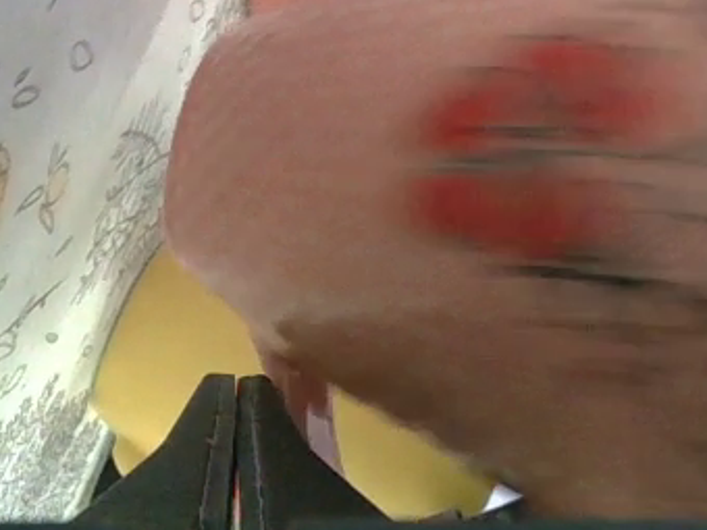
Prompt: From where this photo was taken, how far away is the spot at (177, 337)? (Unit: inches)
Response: 8.8 in.

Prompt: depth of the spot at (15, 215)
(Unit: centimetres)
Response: 12.8 cm.

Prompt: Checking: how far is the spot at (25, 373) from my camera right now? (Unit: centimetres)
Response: 16.8 cm.

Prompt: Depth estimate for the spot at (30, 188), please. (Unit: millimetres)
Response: 129 mm.

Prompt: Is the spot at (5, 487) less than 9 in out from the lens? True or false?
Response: True.

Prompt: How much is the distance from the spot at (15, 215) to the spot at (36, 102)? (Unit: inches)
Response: 0.8 in.

